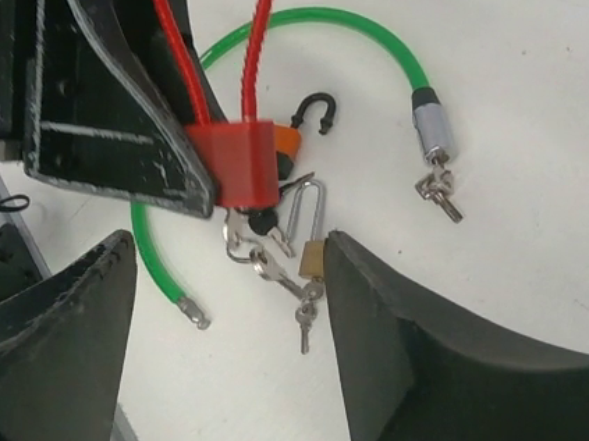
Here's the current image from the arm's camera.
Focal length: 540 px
Suppose one were moved onto the camera's line of sight to the other, both keeping their distances. Which of the thin silver key near column 266, row 265 or the rigid red lock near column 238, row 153 would do the blocking?
the rigid red lock

A graduated filter darkens the photo progressively toward its top edge. Which of the thin silver key near column 266, row 265 or the rigid red lock gets darkened more?
the rigid red lock

If you slide a sheet of paper up over the printed photo from its bottom edge, which of the rigid red lock or the thin silver key near column 266, row 265 gets hidden first?
the thin silver key

